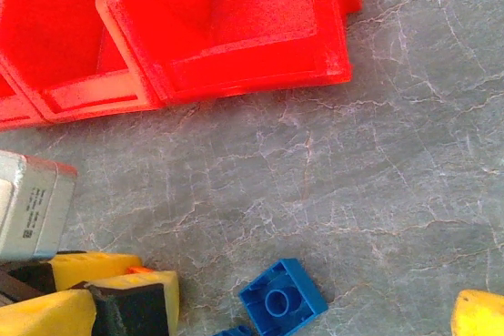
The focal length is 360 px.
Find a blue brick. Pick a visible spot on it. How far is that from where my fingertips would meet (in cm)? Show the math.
Where the fingertips would meet: at (274, 307), depth ~ 9.3 cm
Blue brick: at (282, 300), depth ~ 18.3 cm
Forward = object depth - fingertip depth = 18.3 - 9.3 = 9.0 cm
Right of the fingertips ~ 0.5 cm
Down from the fingertips ~ 3.0 cm
Straight-line distance = sqrt(forward**2 + right**2 + down**2) = sqrt(9.0**2 + 0.5**2 + 3.0**2) = 9.5 cm
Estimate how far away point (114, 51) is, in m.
0.30
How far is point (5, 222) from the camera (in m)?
0.14
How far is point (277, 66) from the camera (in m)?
0.18
